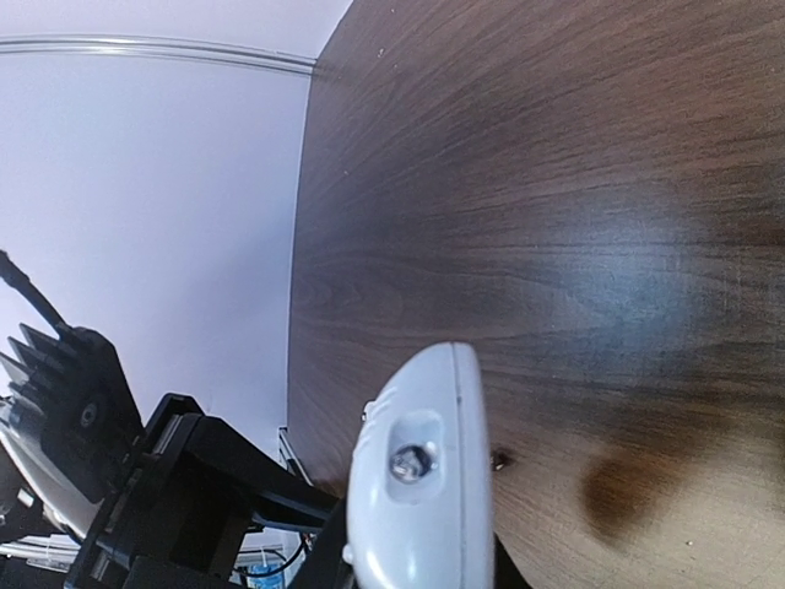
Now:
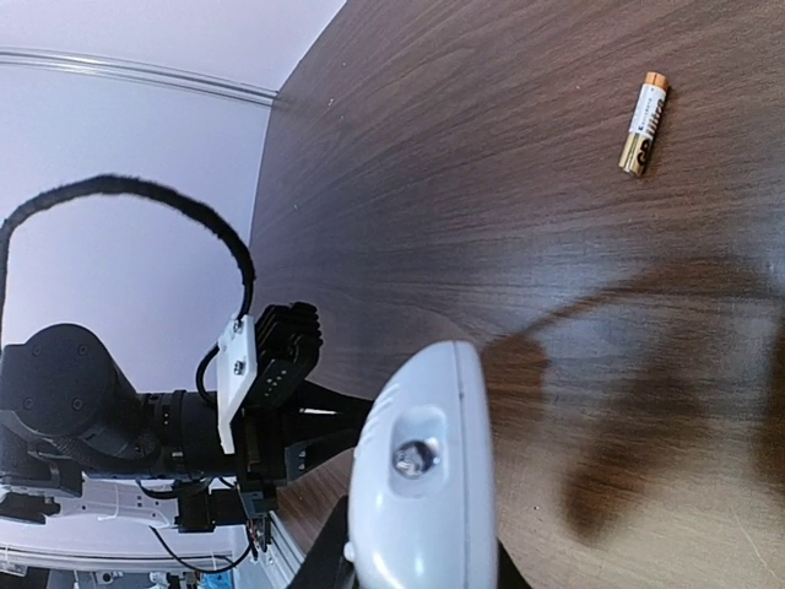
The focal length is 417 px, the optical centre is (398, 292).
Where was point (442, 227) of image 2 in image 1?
[545, 173]
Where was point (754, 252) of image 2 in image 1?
out of view
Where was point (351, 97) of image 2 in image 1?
[405, 42]
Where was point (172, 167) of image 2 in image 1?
[208, 143]
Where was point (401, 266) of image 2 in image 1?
[490, 227]
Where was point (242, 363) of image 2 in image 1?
moved
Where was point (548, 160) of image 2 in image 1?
[694, 77]
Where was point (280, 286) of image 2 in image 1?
[331, 263]
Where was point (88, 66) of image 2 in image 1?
[113, 47]
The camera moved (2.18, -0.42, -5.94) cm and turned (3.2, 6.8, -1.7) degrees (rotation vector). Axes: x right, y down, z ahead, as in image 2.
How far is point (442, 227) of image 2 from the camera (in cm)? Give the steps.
Match in image 1: (545, 173)
Lens distortion: too large to triangulate
Estimated depth ≈ 25.2 cm
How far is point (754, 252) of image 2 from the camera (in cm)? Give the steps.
Match in image 1: out of view, so can't triangulate
Estimated depth ≈ 10.2 cm
